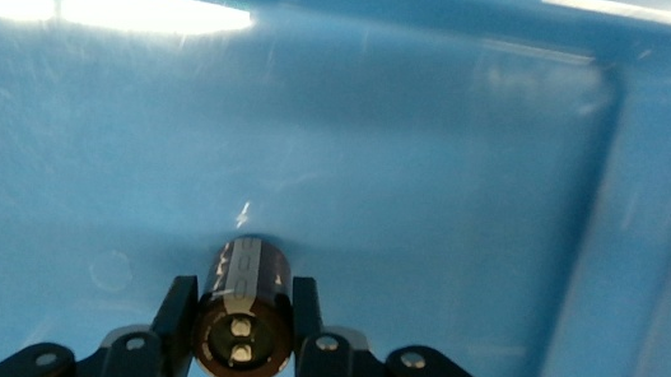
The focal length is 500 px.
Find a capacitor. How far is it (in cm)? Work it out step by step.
Pixel: (242, 330)
Edge pixels: (199, 310), (290, 310)
Span in pixels = 290 − 199 = 91 px
True span ≈ 2.6 cm
Depth = focal length × true span ÷ span in pixels = 500 × 2.6 ÷ 91 = 14.3 cm
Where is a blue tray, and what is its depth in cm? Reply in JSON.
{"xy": [119, 78], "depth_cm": 17.6}
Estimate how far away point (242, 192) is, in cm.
18.2
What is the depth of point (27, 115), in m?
0.18
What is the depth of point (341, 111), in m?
0.18
